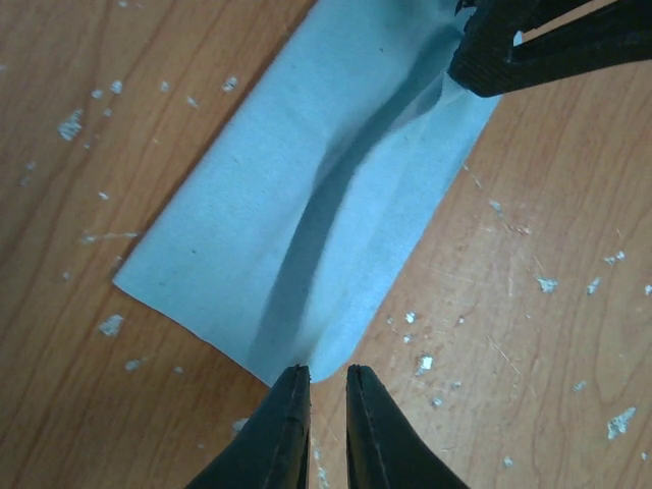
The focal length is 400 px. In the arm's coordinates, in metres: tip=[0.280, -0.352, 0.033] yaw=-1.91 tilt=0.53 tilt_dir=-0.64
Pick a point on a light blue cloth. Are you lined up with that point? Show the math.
Light blue cloth: pixel (275, 255)
Where the gripper would land: (316, 370)
Error right in the picture: about -0.012 m
Error up in the picture: about 0.034 m
Picture right, in the arm's axes = (cos(yaw), sin(yaw)) = (cos(-1.91), sin(-1.91)) = (-0.333, -0.943)
Picture up, in the arm's axes = (-sin(yaw), cos(yaw)) = (0.943, -0.333)
Move = error right * picture right + error up * picture up = -0.012 * (-0.333, -0.943) + 0.034 * (0.943, -0.333) = (0.036, 0.000) m
Target = tip + move = (0.280, -0.352) + (0.036, 0.000) = (0.316, -0.352) m
Length of the move = sqrt(0.036^2 + 0.000^2) = 0.036 m
Lined up (within 0.02 m)? 0.036 >= 0.02, so no
